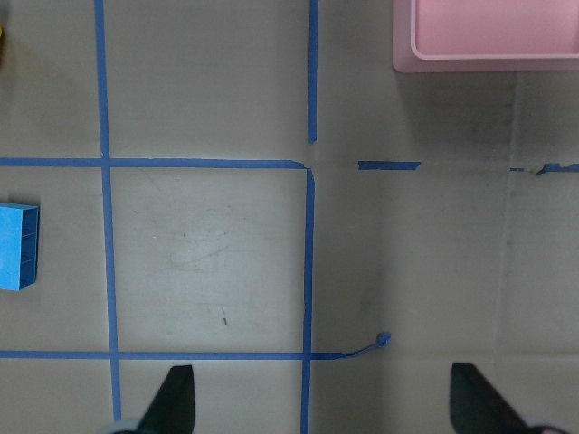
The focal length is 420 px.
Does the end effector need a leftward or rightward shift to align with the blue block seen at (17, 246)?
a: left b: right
a
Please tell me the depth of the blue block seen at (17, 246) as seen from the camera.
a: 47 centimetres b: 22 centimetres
a
